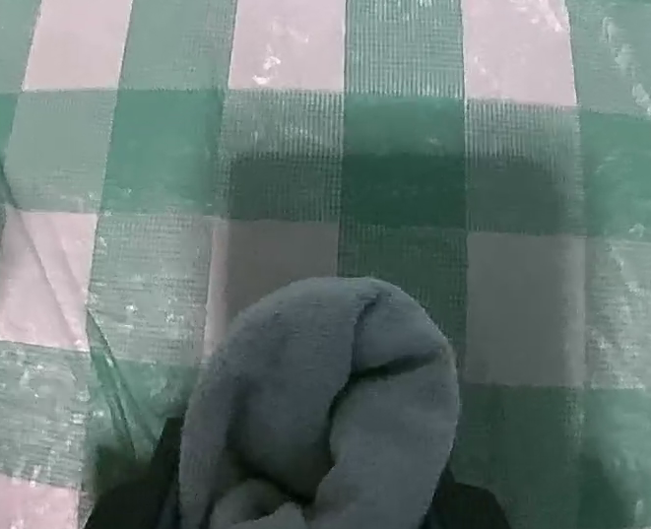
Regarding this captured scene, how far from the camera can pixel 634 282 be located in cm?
13.3

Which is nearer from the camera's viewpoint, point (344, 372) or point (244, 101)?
point (344, 372)

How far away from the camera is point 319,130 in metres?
0.143

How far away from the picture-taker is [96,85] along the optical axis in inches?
5.77

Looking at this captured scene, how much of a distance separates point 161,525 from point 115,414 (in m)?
0.053

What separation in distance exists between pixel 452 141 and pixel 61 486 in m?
0.125

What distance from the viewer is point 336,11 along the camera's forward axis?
147mm

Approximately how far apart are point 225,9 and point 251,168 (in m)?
0.045

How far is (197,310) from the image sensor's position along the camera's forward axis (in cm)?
13.7

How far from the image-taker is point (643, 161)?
13.7cm

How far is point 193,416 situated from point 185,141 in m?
0.074

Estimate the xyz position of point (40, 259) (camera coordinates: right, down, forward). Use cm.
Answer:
(-7.0, -0.2, 13.9)

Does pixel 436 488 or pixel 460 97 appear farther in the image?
pixel 460 97

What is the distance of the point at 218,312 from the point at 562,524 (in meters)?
0.094

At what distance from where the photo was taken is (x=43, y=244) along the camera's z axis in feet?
0.460

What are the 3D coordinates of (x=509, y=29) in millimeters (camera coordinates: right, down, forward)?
(48, -61, 144)

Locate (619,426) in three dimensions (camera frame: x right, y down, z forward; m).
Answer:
(0.069, 0.037, 0.127)

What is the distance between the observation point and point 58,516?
127mm

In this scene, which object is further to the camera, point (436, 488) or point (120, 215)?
point (120, 215)

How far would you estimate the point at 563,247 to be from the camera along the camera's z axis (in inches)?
5.34

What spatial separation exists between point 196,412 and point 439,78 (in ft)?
0.321
